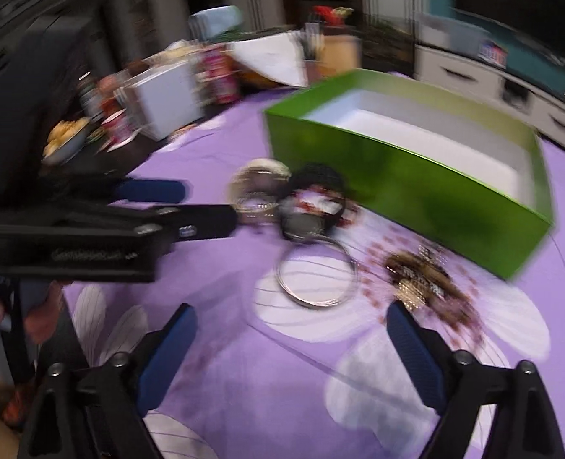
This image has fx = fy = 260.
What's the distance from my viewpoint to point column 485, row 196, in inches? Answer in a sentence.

Point column 485, row 196 is at a depth of 5.2 inches.

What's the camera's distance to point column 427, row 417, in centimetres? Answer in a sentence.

In this image, the depth of point column 427, row 417 is roughly 11.5 centimetres.

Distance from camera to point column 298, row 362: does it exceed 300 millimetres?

no

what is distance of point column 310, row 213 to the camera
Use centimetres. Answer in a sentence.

From the viewpoint of this photo, point column 310, row 213 is 23.6 centimetres away.

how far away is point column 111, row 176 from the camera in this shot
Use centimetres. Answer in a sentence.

Looking through the camera, point column 111, row 176 is about 15.0 centimetres away.

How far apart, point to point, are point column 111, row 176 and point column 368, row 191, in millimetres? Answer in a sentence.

The straight-line distance between point column 111, row 176 and point column 368, row 191 is 205 millimetres.

